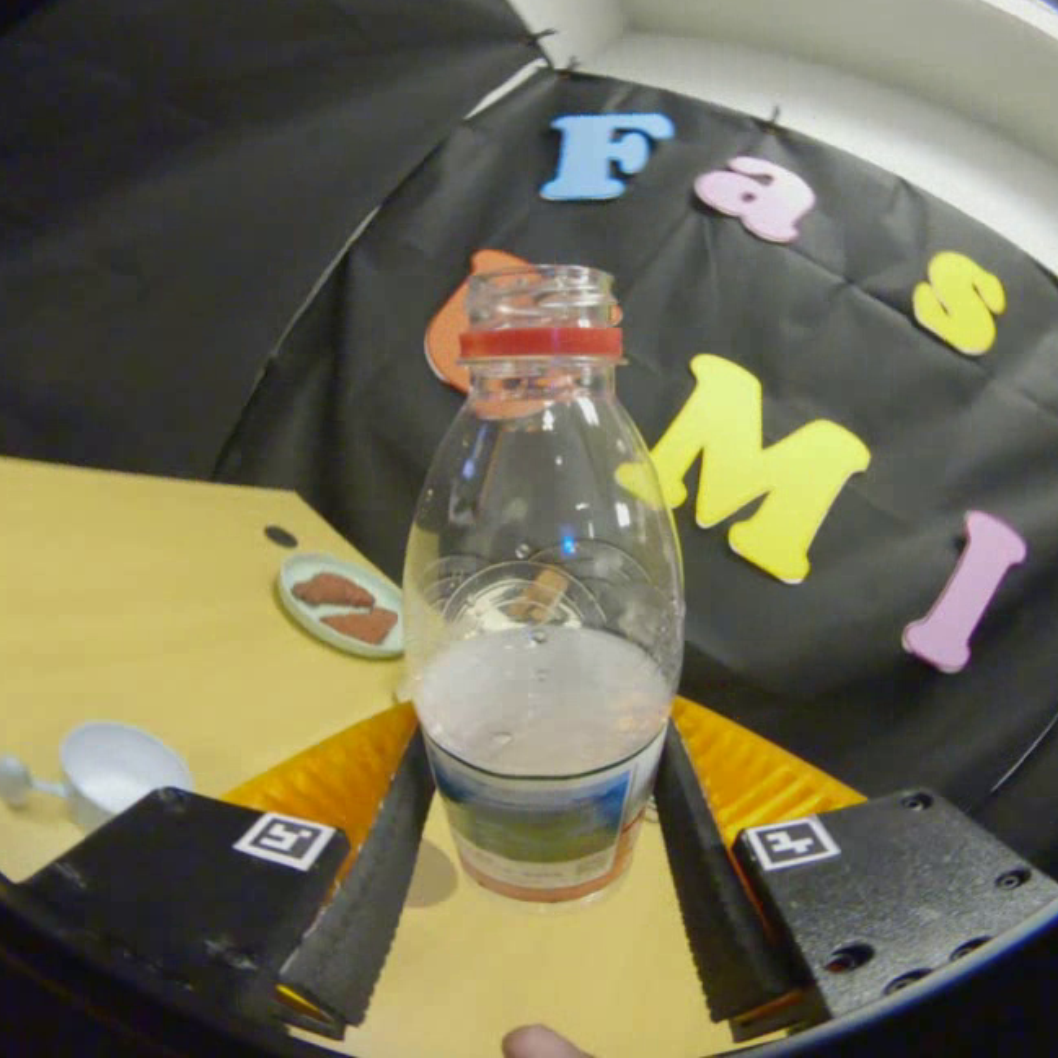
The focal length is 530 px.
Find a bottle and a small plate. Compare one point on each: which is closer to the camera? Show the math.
Bottle: at (546, 603), depth ≈ 9.6 cm
Small plate: at (307, 563), depth ≈ 70.8 cm
Comparison: 9.6 < 70.8
Answer: bottle
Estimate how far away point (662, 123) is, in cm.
100.4
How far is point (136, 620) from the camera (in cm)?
39.9
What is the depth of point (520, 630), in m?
0.097
